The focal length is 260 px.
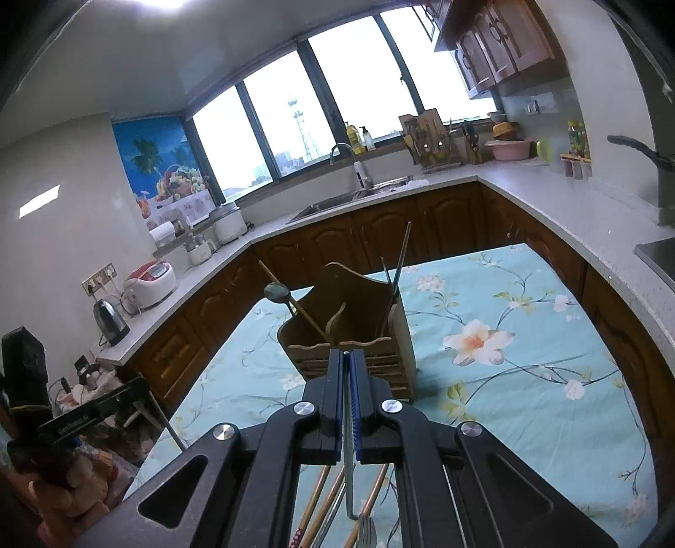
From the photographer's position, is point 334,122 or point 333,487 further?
point 334,122

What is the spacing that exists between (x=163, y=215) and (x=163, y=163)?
19.45 inches

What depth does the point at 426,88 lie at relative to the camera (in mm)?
1564

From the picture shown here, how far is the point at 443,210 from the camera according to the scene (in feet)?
4.301

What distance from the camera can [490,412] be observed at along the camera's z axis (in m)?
0.248

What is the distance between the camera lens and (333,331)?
288 millimetres

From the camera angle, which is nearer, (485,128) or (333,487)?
(333,487)

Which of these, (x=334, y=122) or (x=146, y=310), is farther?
(x=334, y=122)

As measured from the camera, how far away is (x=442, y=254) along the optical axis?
1.442 meters

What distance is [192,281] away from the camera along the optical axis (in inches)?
49.94

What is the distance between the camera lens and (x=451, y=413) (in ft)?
0.893

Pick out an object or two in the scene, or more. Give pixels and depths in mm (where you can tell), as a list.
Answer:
- ladle [276,291]: 326 mm
- fork [365,533]
- slim metal utensil [349,468]

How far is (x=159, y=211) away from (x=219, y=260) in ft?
2.731

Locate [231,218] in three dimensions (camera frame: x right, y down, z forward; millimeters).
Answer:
(-894, -558, 1894)

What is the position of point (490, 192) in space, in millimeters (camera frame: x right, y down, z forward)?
(690, -450, 1021)

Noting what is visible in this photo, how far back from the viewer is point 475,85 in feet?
3.834

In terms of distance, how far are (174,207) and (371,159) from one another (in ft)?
5.383

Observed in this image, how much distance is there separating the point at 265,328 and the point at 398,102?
201.9 centimetres
